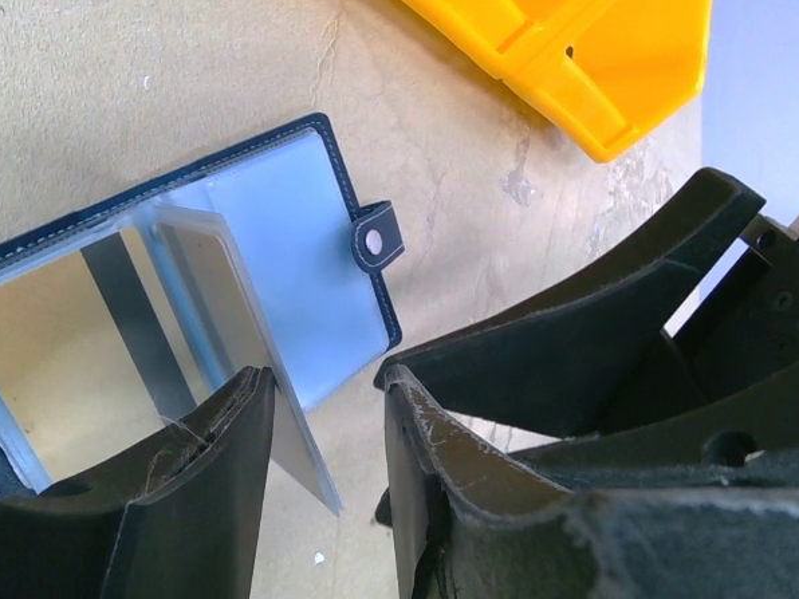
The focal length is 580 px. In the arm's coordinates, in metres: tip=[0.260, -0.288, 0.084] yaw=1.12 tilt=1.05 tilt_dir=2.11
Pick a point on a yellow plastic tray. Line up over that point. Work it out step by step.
Yellow plastic tray: pixel (583, 28)
Spot straight below the gripper: (196, 352)
Offset right in the image ≈ 0.157 m
Offset up in the image ≈ 0.138 m
Image right, in the arm's axes = (cos(yaw), sin(yaw)) = (cos(1.12), sin(1.12)) = (0.436, 0.900)
Image up, in the arm's axes = (-sin(yaw), cos(yaw)) = (-0.900, 0.436)
Move = offset right × image right + offset up × image up = 0.157 × (0.436, 0.900) + 0.138 × (-0.900, 0.436) = (-0.056, 0.201) m
Goal = tip + move = (0.260, -0.288) + (-0.056, 0.201) = (0.204, -0.087) m
Length of the move = √((-0.056)² + 0.201²) = 0.209 m
Lined up already (within 0.02 m)? 0.209 ≥ 0.02, so no
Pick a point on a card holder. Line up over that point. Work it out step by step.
Card holder: pixel (271, 186)
Spot straight below the gripper: (196, 352)
Offset right in the image ≈ 0.026 m
Offset up in the image ≈ 0.058 m
Image right, in the arm's axes = (cos(yaw), sin(yaw)) = (cos(1.12), sin(1.12)) = (0.436, 0.900)
Image up, in the arm's axes = (-sin(yaw), cos(yaw)) = (-0.900, 0.436)
Move = offset right × image right + offset up × image up = 0.026 × (0.436, 0.900) + 0.058 × (-0.900, 0.436) = (-0.041, 0.049) m
Goal = tip + move = (0.260, -0.288) + (-0.041, 0.049) = (0.219, -0.239) m
Length of the move = √((-0.041)² + 0.049²) = 0.064 m
Lined up already (within 0.02 m)? 0.064 ≥ 0.02, so no
